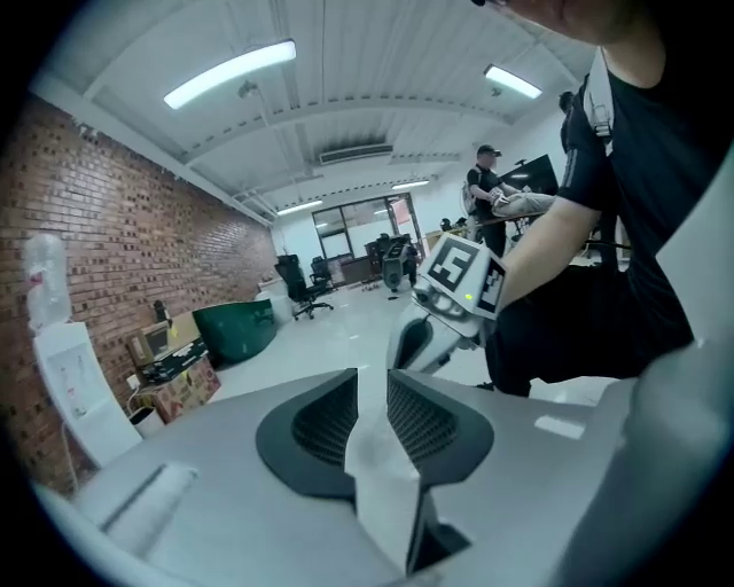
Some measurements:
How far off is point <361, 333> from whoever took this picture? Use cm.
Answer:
162.5
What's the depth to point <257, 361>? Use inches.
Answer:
59.1
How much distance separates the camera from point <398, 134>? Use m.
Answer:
2.516
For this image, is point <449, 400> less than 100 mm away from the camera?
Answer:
yes
